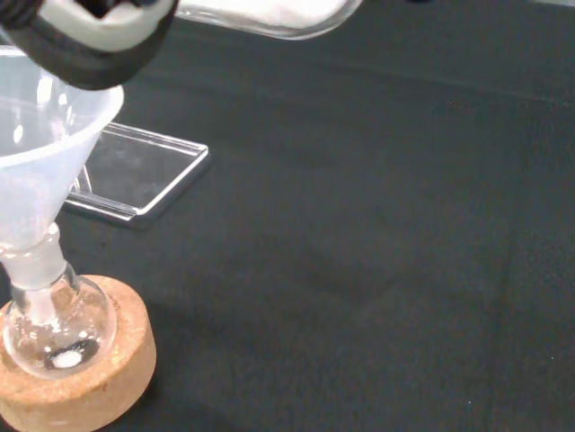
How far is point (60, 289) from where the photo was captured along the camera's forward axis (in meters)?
0.242

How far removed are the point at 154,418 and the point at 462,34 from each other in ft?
1.834

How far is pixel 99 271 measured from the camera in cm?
33.8

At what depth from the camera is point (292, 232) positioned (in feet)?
1.203

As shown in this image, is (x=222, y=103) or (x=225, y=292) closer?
(x=225, y=292)

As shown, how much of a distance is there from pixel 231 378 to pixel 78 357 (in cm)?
7.4

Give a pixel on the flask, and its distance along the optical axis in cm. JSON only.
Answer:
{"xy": [55, 326], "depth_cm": 24.2}

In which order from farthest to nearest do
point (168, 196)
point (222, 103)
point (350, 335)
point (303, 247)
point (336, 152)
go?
point (222, 103) → point (336, 152) → point (168, 196) → point (303, 247) → point (350, 335)

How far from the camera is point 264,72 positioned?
0.564 meters

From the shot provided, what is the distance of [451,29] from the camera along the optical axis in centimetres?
65.8

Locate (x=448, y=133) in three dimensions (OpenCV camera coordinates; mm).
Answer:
(135, -71, 468)

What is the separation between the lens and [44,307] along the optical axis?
23.9 centimetres

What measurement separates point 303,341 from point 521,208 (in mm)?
195

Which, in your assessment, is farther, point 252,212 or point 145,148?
point 145,148

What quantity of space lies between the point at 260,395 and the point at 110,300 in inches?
3.49

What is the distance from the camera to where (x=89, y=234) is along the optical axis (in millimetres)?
365

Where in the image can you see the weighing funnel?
[270, 12]

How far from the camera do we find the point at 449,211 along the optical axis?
1.262 feet

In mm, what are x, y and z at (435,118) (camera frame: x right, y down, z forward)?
(129, -87, 489)
